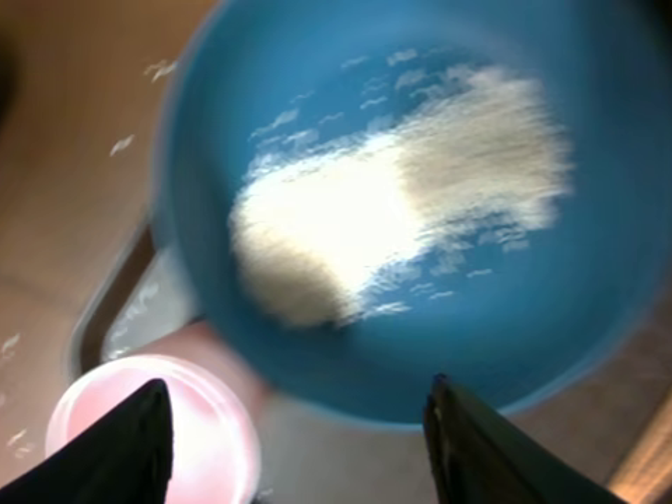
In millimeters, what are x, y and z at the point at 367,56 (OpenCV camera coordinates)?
(14, -92, 216)

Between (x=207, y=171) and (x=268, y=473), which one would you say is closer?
(x=207, y=171)

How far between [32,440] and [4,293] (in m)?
0.091

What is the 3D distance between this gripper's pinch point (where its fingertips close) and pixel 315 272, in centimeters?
13.6

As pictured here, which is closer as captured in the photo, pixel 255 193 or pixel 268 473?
pixel 255 193

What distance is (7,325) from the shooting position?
0.247 meters

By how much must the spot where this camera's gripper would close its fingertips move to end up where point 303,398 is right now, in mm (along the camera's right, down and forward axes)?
(-5, 28, 99)

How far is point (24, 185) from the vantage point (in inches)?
9.30

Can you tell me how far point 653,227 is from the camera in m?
0.182

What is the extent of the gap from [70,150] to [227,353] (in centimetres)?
14.6

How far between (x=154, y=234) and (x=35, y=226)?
71mm

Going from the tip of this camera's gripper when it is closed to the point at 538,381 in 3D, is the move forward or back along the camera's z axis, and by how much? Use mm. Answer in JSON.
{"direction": "forward", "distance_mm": 97}

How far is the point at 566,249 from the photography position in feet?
0.703

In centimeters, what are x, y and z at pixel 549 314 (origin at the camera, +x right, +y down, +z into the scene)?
(9.3, 2.7, 20.8)

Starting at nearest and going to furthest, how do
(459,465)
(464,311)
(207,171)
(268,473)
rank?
1. (459,465)
2. (207,171)
3. (464,311)
4. (268,473)

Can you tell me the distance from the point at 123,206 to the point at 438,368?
7.14 inches

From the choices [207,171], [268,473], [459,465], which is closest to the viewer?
[459,465]

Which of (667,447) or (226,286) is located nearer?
(226,286)

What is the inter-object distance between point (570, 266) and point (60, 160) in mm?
260

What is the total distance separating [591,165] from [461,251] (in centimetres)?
6.5

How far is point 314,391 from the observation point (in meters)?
0.200

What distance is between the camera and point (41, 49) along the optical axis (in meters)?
0.227

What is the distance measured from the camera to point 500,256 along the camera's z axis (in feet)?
0.745

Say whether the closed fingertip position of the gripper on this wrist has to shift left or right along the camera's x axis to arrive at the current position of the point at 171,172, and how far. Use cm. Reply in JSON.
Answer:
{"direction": "left", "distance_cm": 6.1}

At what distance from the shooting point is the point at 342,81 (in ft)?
0.717

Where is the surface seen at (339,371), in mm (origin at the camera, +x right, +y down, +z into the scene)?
(1, 56, 214)

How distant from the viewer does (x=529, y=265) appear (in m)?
0.224
